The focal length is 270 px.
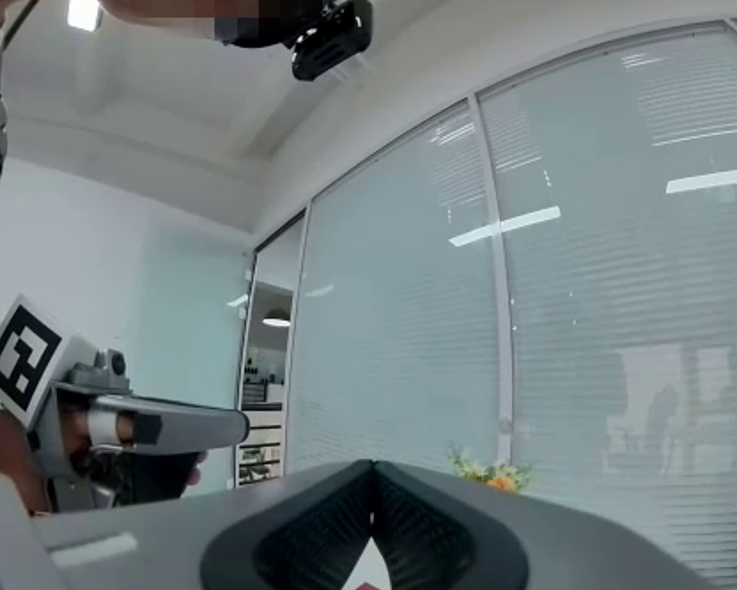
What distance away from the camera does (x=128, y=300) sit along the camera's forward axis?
1.629 metres

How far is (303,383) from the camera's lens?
127.2cm

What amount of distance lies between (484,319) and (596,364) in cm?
31.1

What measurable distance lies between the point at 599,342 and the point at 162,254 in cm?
263.9

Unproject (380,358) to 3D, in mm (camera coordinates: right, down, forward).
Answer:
(42, 233, 955)

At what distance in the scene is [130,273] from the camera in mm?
1674

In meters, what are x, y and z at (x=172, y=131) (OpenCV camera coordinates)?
(-1.841, -1.597, 2.051)

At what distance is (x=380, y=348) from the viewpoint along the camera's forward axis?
3.184 feet

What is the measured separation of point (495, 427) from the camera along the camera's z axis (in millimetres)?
589

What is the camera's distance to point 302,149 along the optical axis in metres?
2.257

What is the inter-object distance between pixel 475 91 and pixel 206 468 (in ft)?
9.512

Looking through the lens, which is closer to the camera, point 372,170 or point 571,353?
point 571,353

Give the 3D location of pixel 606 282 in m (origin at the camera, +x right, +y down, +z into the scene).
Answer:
(0.556, -0.045, 0.502)

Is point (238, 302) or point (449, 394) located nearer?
point (449, 394)

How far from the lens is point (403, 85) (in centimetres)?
141.1

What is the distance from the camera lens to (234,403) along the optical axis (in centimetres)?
200.2

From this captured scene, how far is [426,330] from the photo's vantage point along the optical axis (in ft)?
2.771

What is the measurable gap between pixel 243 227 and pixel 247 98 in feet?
4.025

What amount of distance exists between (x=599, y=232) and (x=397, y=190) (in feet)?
2.696

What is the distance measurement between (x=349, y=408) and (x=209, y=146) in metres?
2.784

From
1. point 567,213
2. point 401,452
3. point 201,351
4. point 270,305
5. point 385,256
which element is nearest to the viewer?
point 567,213

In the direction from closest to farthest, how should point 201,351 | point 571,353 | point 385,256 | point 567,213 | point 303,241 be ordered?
1. point 571,353
2. point 567,213
3. point 385,256
4. point 303,241
5. point 201,351

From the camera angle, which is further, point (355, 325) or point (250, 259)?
point (250, 259)
